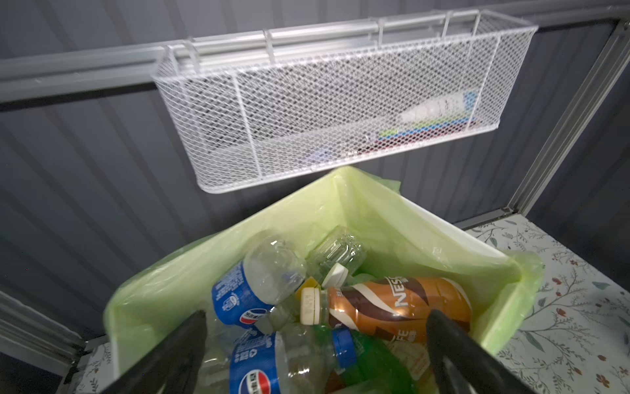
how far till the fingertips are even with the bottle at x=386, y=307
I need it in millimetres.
79
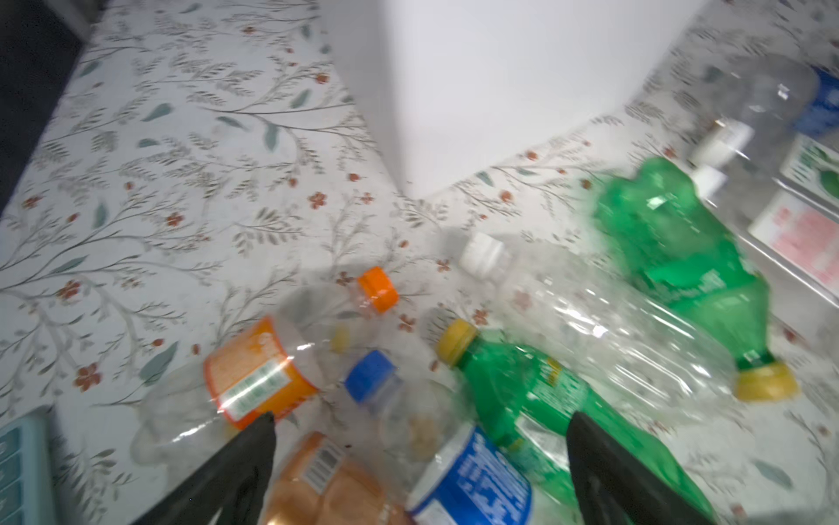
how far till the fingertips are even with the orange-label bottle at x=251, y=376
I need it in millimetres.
58
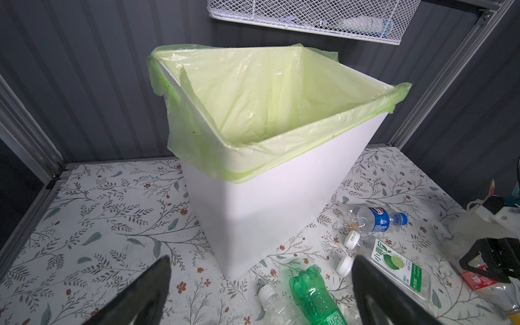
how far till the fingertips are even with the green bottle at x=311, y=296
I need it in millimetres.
117
